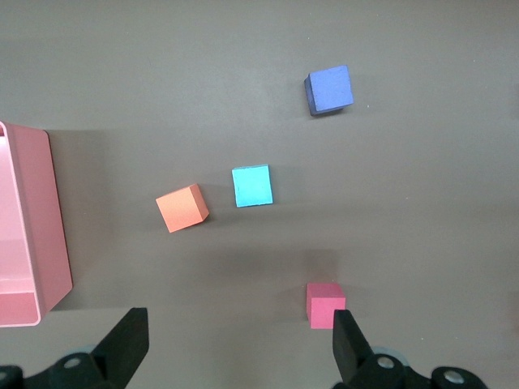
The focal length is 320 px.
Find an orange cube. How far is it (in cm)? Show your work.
Location: (182, 207)
Endpoints: (176, 190), (190, 225)
Span in the image = √((190 - 176)² + (225 - 190)²) = 38 px
Physical span ≈ 6.1 cm
Depth = focal length × physical span / span in the image = 320 × 6.1 / 38 = 51.4 cm
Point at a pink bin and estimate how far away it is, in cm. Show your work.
Location: (35, 269)
Endpoints: (36, 129), (36, 323)
Span in the image = 323 - 129 = 194 px
Physical span ≈ 31.6 cm
Depth = focal length × physical span / span in the image = 320 × 31.6 / 194 = 52.1 cm
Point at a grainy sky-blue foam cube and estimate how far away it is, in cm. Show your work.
Location: (253, 190)
Endpoints: (250, 166), (254, 205)
Span in the image = √((254 - 250)² + (205 - 166)²) = 39 px
Physical span ≈ 6.2 cm
Depth = focal length × physical span / span in the image = 320 × 6.2 / 39 = 50.9 cm
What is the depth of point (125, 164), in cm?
55.5
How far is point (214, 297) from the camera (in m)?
0.598
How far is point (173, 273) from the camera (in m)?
0.590
